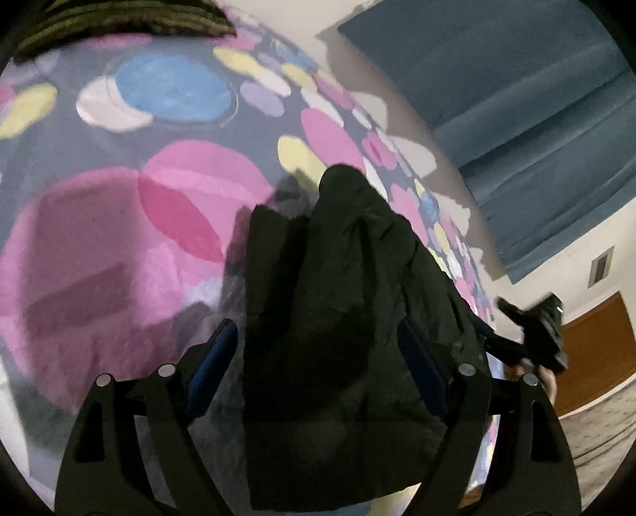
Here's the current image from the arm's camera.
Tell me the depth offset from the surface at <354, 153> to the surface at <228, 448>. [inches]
-13.4 inches
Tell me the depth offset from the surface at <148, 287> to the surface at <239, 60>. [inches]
7.4 inches
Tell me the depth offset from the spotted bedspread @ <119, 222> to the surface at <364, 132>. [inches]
16.6 inches
